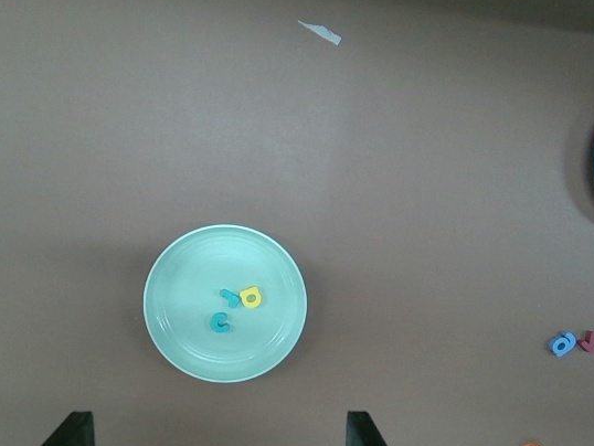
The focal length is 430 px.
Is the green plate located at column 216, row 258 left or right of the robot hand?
I'm going with left.
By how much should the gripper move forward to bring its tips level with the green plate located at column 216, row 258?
The green plate located at column 216, row 258: 367 mm.
